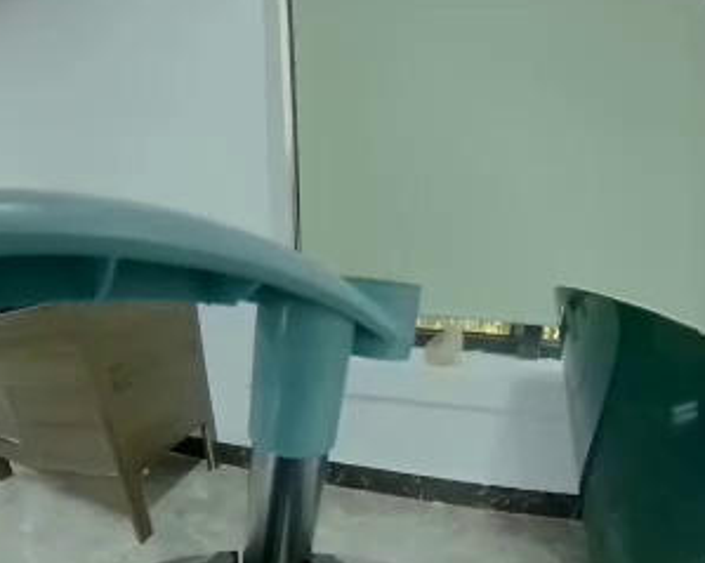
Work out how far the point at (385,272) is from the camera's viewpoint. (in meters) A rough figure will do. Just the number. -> 1.19
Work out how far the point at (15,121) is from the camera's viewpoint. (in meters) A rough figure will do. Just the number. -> 1.24
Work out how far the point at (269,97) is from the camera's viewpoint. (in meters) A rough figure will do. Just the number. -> 1.06
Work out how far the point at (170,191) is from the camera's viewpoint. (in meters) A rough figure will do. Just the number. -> 1.10
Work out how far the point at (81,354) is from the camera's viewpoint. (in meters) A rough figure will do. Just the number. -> 0.63
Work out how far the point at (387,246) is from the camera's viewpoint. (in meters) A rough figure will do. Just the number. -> 1.18
